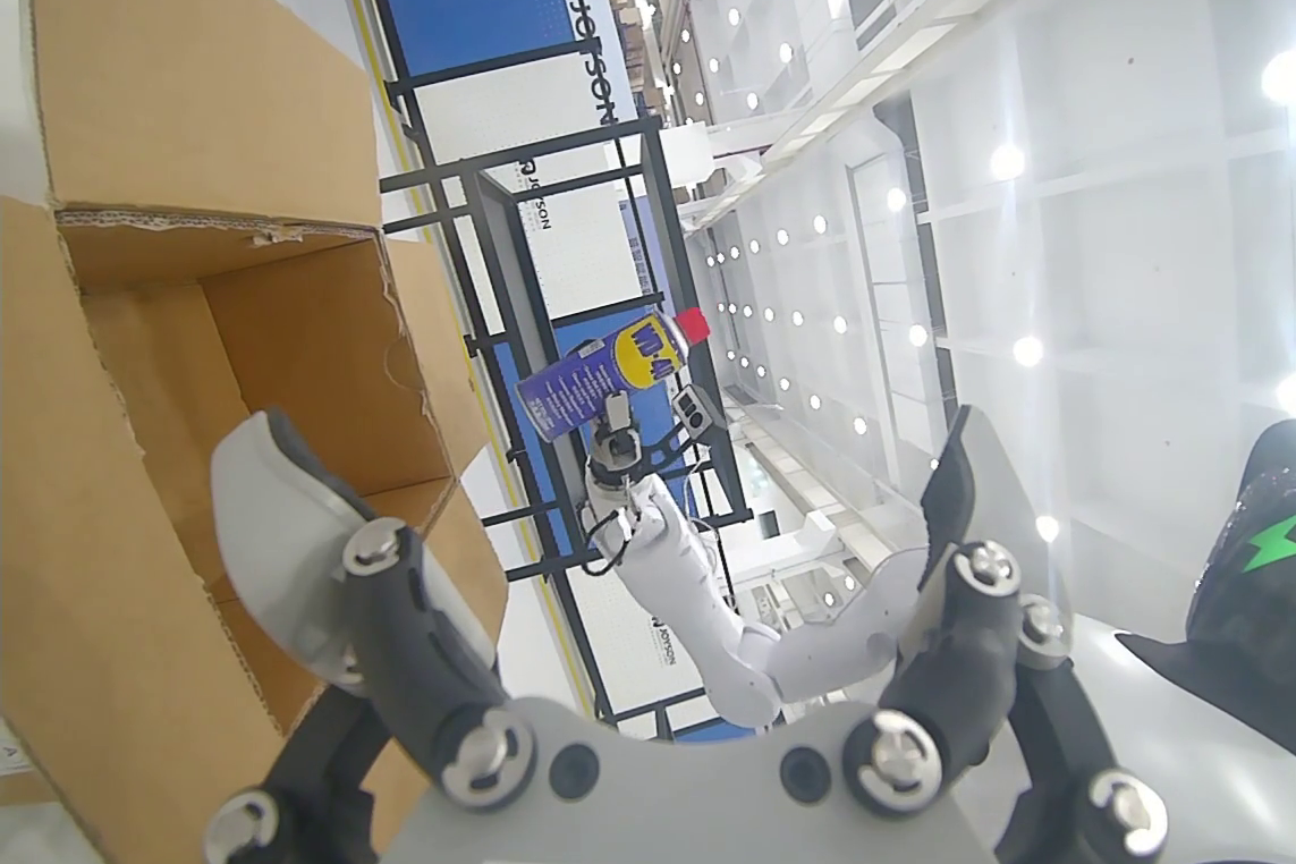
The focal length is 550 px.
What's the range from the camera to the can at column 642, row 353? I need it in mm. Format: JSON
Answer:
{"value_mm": 512}
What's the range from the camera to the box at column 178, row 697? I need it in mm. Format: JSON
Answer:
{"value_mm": 152}
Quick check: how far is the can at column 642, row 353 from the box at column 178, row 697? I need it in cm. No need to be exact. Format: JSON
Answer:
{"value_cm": 40}
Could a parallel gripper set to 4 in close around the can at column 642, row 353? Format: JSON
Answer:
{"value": true}
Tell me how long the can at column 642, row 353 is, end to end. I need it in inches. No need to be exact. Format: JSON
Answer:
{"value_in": 8}
